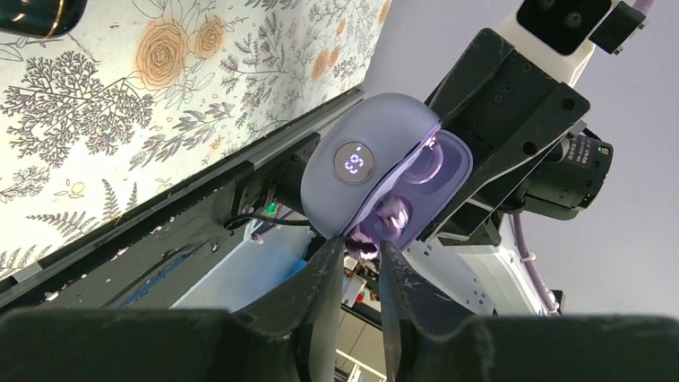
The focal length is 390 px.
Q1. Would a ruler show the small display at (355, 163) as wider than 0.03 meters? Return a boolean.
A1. False

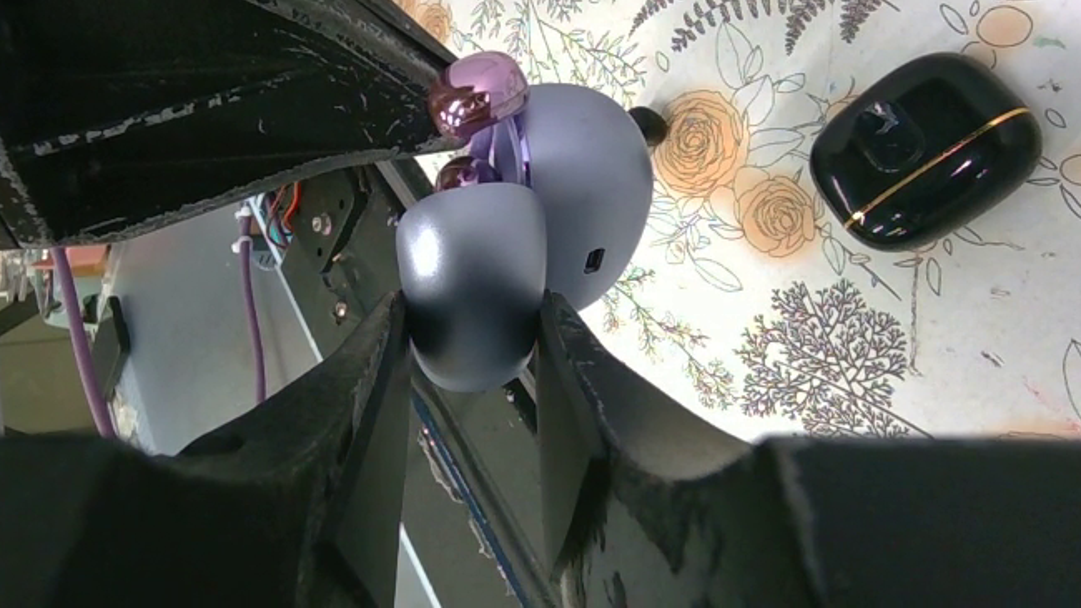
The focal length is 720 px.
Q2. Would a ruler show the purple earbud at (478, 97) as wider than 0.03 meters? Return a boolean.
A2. False

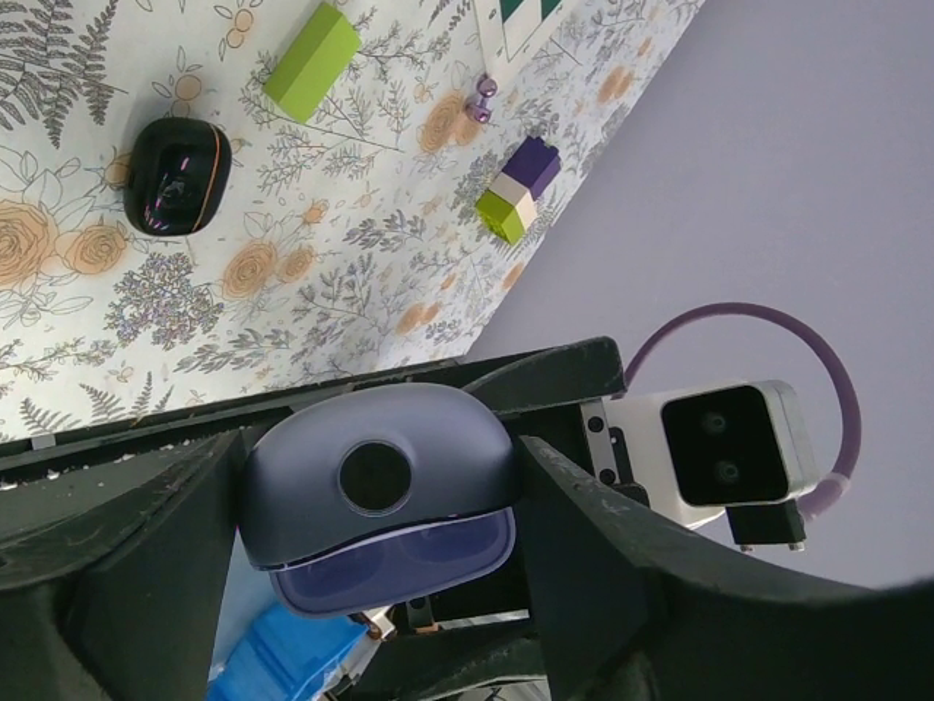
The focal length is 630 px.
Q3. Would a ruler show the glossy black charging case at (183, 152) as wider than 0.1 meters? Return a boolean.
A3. False

